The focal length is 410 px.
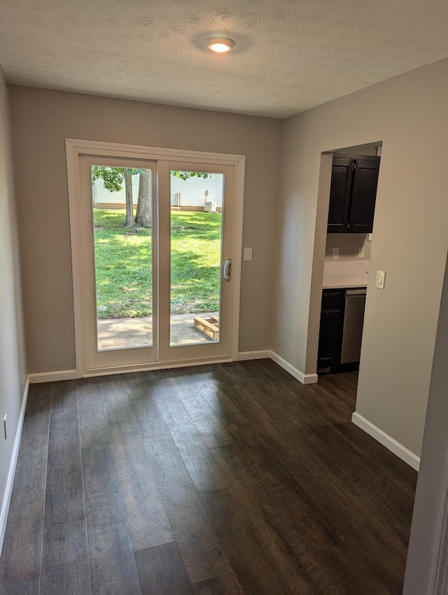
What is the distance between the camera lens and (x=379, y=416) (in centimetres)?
299

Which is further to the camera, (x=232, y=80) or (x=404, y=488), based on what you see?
(x=232, y=80)

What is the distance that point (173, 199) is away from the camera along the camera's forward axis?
3.89 meters

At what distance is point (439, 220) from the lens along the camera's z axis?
2.43m

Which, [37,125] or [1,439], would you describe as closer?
[1,439]

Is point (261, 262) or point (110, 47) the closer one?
point (110, 47)

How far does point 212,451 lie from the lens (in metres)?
2.79

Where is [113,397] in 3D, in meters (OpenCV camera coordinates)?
(-0.95, 0.86, 3.52)

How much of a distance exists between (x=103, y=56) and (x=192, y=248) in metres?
1.89

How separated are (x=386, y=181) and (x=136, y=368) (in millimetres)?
2795

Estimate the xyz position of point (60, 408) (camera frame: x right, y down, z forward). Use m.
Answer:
(-1.32, 0.90, 3.31)

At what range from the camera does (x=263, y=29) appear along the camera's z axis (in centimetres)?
206

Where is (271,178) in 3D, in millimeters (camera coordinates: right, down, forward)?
(487, -1224, 4230)

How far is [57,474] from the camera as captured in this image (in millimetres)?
2514

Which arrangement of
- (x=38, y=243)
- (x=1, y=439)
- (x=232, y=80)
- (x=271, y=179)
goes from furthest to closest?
(x=271, y=179) > (x=38, y=243) > (x=232, y=80) > (x=1, y=439)

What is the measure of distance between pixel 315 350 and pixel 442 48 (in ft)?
8.41

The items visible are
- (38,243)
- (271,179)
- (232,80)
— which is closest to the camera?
(232,80)

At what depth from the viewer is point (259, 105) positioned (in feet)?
11.8

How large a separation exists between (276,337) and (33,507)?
9.33ft

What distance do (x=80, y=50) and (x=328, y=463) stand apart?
3.00 m

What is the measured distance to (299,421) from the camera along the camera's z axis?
323cm

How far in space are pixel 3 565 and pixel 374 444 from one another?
7.71ft

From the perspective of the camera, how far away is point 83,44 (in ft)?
7.69
